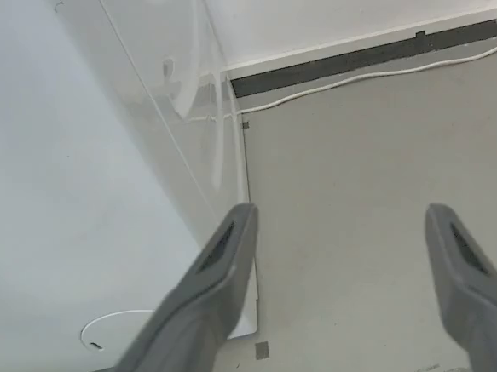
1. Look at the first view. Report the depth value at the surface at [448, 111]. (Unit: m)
0.697 meters.
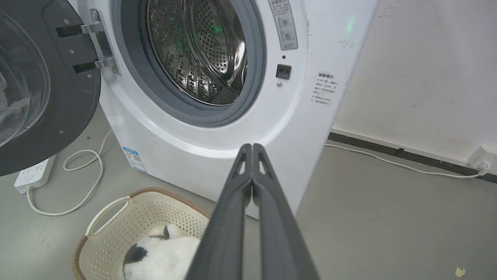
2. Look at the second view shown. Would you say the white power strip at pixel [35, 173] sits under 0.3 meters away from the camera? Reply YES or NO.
NO.
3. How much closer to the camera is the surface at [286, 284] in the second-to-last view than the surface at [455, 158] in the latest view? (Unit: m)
0.187 meters.
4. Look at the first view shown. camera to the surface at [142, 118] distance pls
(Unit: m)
0.299 meters.
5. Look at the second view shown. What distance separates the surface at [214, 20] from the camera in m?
0.633 meters.
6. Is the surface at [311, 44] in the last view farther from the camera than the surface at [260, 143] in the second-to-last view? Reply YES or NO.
NO.
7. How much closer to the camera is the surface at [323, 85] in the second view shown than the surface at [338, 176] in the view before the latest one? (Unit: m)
0.393 meters.
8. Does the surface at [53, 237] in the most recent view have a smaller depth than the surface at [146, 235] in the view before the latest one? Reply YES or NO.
NO.
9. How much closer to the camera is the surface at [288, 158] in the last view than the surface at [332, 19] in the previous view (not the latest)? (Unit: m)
0.401 meters.
